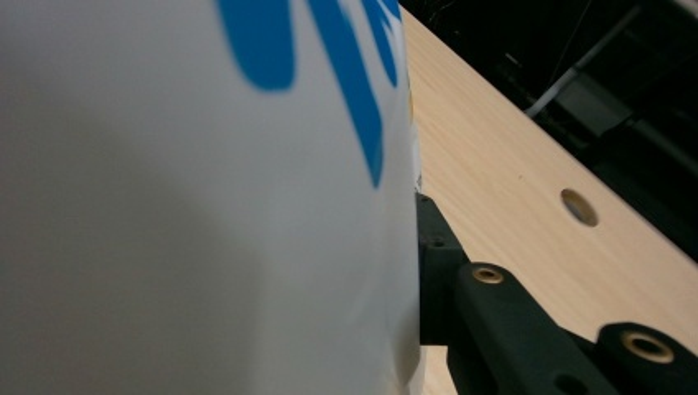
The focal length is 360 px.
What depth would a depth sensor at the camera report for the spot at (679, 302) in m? 0.358 metres.
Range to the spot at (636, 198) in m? 0.927 metres.
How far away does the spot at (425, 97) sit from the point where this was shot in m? 0.398 metres.
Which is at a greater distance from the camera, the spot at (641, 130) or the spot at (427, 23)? The spot at (427, 23).
